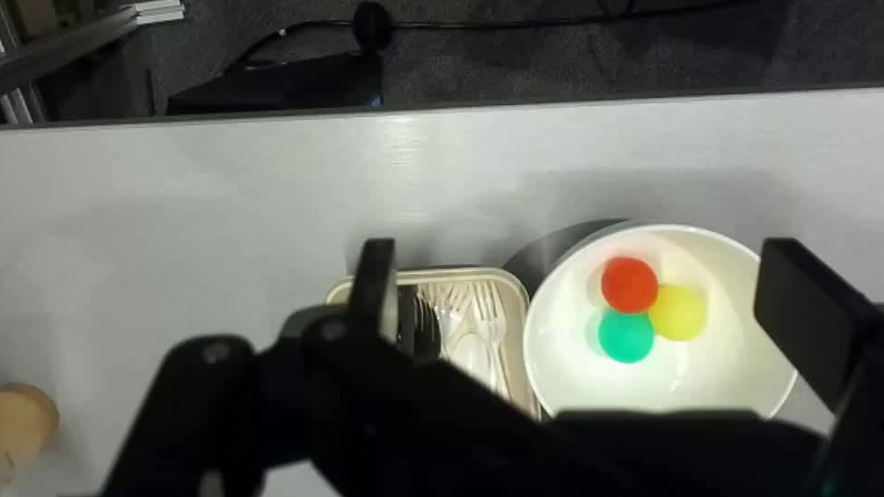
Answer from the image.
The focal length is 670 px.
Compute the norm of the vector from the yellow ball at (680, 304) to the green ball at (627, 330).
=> around 4.1 cm
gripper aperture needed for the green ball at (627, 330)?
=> around 3.9 cm
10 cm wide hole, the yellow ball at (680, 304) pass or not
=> yes
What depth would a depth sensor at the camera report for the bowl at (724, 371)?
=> around 48.7 cm
